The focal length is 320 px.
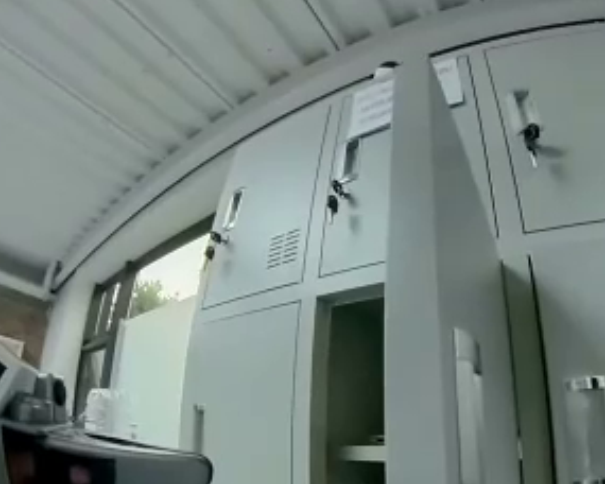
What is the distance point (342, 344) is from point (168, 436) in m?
1.761

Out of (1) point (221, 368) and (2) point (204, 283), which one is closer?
(1) point (221, 368)

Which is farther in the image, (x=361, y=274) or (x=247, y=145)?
(x=247, y=145)

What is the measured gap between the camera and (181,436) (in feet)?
1.765

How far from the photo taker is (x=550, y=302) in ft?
0.813

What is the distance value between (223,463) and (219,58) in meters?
1.792

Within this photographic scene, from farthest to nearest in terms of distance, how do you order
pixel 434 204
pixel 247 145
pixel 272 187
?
pixel 247 145, pixel 272 187, pixel 434 204

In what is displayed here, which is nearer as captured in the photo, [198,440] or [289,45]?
[198,440]

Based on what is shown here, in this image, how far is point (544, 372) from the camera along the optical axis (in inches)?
8.77

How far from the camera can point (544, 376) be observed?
220 mm

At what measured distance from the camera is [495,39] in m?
1.148

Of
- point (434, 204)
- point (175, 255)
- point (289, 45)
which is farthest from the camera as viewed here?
point (175, 255)

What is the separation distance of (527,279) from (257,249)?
1.466 ft

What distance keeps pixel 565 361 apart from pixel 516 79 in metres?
0.447

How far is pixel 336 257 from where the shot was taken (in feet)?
1.537

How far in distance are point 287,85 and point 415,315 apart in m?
1.777

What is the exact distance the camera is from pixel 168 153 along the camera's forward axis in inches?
90.96

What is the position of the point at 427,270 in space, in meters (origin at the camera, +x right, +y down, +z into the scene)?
(0.040, 0.008, 0.099)

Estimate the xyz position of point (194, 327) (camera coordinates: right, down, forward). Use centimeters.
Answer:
(-21.2, 15.4, 63.3)

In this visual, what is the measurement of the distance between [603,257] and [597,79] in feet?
1.028

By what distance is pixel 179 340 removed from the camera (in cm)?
195.8

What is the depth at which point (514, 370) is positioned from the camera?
24.1cm

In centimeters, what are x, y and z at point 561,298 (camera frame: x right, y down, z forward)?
(24.9, 4.5, 24.3)
